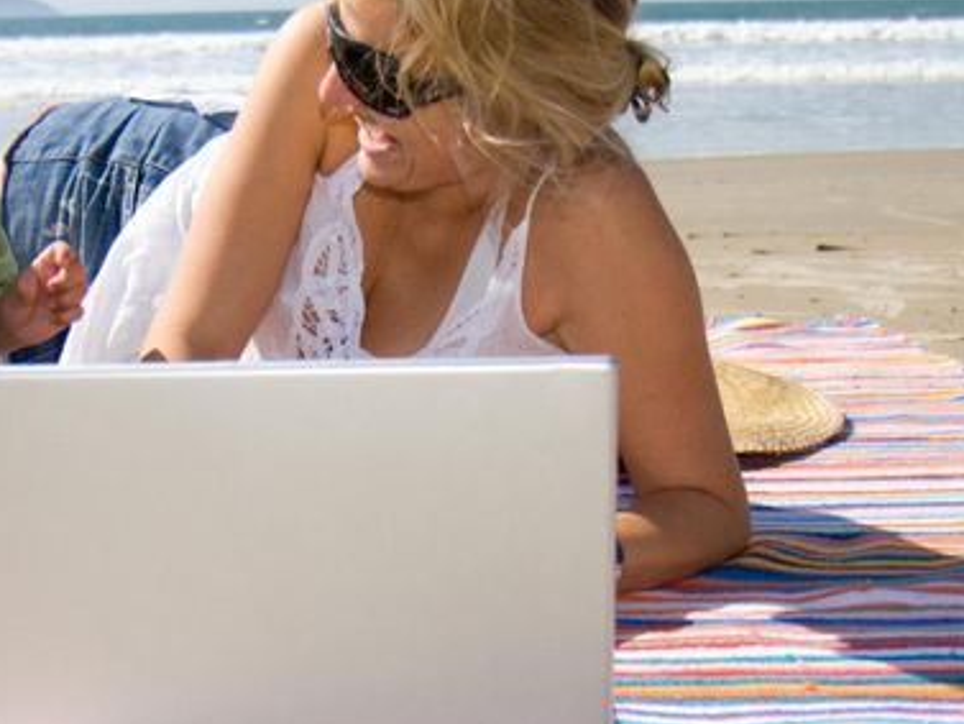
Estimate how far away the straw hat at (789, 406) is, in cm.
334.8
